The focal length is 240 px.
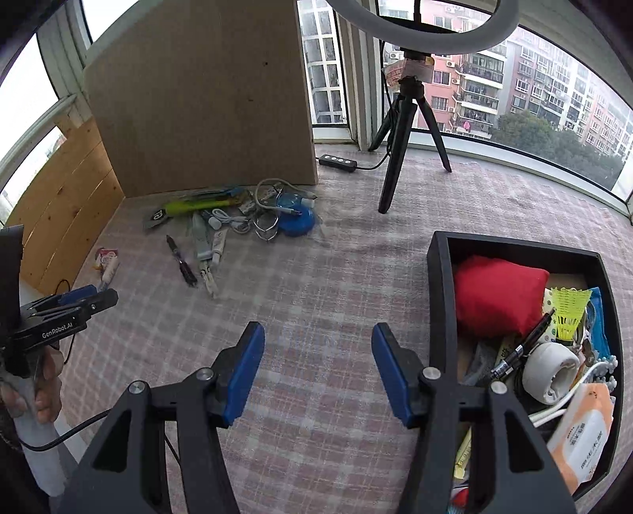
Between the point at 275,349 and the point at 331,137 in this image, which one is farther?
the point at 331,137

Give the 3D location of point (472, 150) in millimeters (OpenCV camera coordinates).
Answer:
(304, -223, 369)

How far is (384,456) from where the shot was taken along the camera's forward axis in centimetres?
17.1

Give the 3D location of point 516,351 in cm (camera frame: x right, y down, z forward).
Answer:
(18.4, 8.1, 15.7)

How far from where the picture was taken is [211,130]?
0.336 metres

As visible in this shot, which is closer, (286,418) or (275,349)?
(286,418)

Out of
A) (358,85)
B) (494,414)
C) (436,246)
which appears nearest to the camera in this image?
(494,414)

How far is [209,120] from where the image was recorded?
0.322 meters

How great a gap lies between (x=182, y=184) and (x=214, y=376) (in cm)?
48.4

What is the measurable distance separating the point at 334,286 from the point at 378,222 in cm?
11.0

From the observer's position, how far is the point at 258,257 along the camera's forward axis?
0.318m

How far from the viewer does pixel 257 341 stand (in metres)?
0.106

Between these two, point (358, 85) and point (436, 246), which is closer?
point (436, 246)

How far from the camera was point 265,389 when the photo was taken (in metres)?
0.225

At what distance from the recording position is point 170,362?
0.251 m

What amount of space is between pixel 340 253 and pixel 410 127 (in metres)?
0.190

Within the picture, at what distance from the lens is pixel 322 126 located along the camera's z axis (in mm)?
447

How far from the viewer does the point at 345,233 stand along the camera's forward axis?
1.041 ft

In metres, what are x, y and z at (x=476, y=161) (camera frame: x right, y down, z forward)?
(0.311, -0.199, 0.371)

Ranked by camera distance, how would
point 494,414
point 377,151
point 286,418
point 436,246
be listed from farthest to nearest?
point 377,151 > point 436,246 > point 286,418 > point 494,414

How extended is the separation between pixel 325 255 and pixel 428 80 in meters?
0.266

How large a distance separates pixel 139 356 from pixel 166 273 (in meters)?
0.136

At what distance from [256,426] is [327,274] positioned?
0.192 meters
